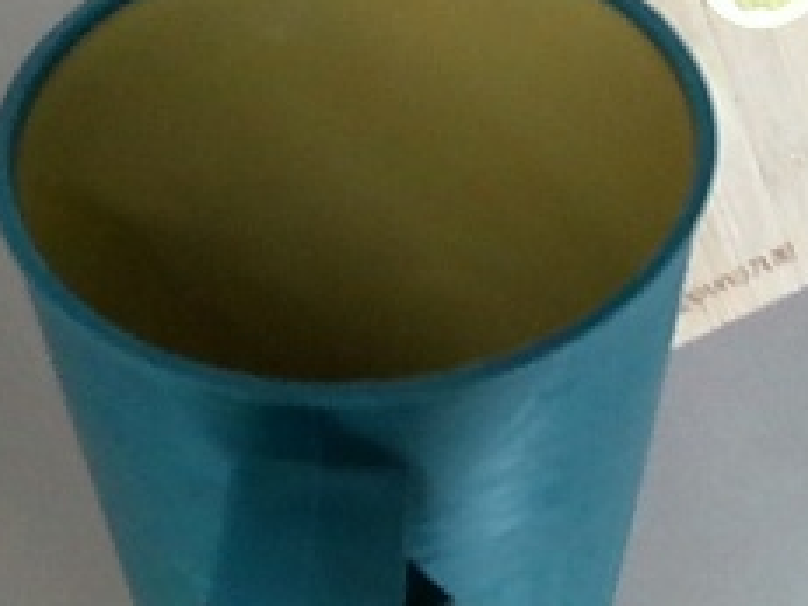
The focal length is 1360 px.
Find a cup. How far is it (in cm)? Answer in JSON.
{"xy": [355, 180], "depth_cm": 20.7}
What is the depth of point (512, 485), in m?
0.142
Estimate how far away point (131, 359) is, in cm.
13.3
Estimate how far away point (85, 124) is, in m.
0.168
